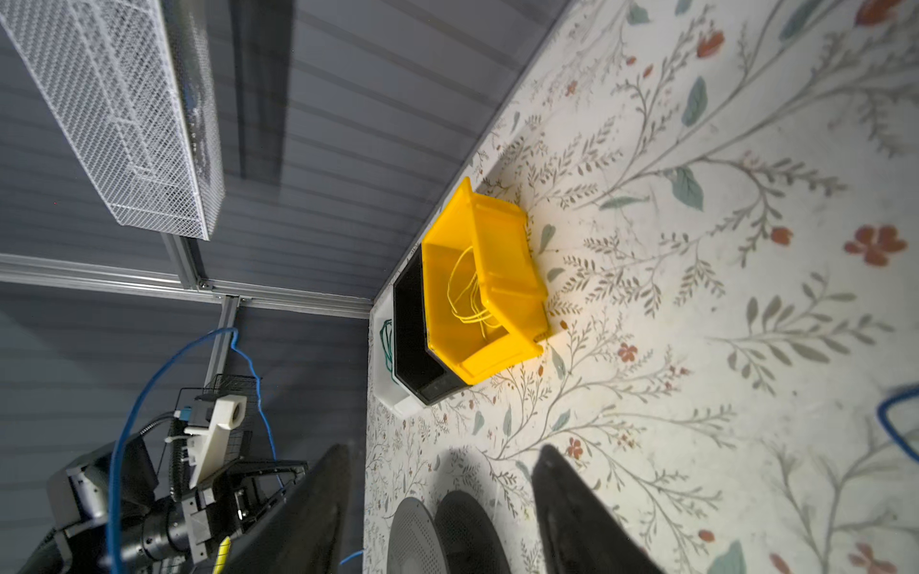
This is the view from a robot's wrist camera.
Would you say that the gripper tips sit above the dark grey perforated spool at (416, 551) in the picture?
yes
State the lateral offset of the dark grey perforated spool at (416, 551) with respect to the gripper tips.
1.1 inches left
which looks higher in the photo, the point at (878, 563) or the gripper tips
the gripper tips
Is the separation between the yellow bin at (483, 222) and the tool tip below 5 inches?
no
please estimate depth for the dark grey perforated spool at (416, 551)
14.0 inches
